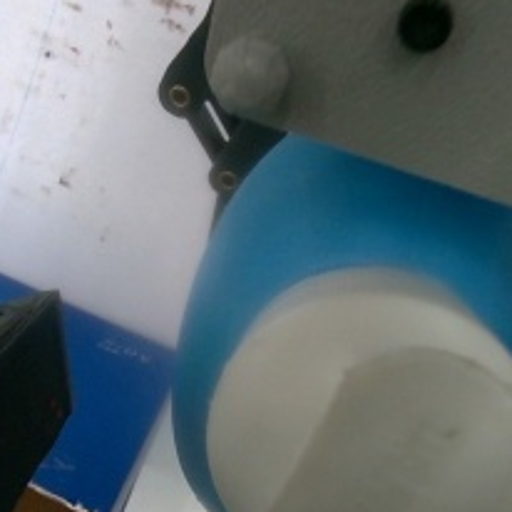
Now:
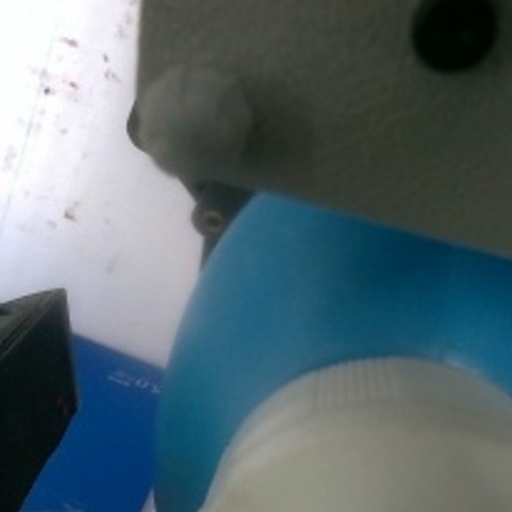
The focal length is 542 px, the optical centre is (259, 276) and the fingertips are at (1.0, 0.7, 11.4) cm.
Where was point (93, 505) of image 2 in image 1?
[84, 462]
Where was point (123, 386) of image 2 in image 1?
[111, 353]
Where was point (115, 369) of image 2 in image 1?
[104, 337]
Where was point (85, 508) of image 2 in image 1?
[76, 464]
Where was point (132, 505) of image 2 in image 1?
[124, 461]
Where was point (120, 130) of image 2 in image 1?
[120, 99]
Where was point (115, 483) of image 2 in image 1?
[107, 442]
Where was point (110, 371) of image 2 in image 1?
[99, 339]
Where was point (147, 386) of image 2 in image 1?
[136, 355]
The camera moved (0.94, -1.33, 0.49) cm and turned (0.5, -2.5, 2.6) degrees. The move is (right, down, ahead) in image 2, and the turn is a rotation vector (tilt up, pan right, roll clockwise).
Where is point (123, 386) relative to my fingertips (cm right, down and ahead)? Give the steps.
Same point in image 1: (111, 353)
Lens distortion: small
Without the rotation = (111, 353) rotated by (-0.5, 2.5, -2.6) degrees = (140, 363)
Parallax in y = 363 - 386 = -23 px
Pixels from centre = 363 - 276 = 87 px
Depth = (focal length × move down - pixels from centre × move ahead) / parallax = (542 × (-1.33) - 87 × 0.49) / (-23) = (-720.86 - 42.63) / (-23) = -763.49 / (-23) = 33.2 cm
Right of the camera = (x - centre x) × depth / focal length = (123 - 259) × 33.2 / 542 = -8.3 cm
Down from the camera = (y - centre y) × depth / focal length = (386 - 276) × 33.2 / 542 = 6.7 cm
From the fingertips = (right, down, depth) - fingertips = (-8.3, 6.7, 33.2) - (1.0, 0.7, 11.4) = (-9.3, 6.0, 21.8) cm
Between the fingers? no
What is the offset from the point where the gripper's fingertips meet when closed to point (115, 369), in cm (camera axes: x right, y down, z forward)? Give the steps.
Same point in image 1: (104, 337)
Lens distortion: small
Without the rotation = (104, 337) rotated by (-0.5, 2.5, -2.6) degrees = (132, 347)
Parallax in y = 347 - 369 = -22 px
Pixels from centre = 347 - 276 = 71 px
Depth = (focal length × move down - pixels from centre × move ahead) / parallax = (542 × (-1.33) - 71 × 0.49) / (-22) = (-720.86 - 34.79) / (-22) = -755.65 / (-22) = 34.3 cm
Right of the camera = (x - centre x) × depth / focal length = (115 - 259) × 34.3 / 542 = -9.1 cm
Down from the camera = (y - centre y) × depth / focal length = (369 - 276) × 34.3 / 542 = 5.9 cm
From the fingertips = (right, down, depth) - fingertips = (-9.1, 5.9, 34.3) - (1.0, 0.7, 11.4) = (-10.1, 5.2, 22.9) cm
Between the fingers? no
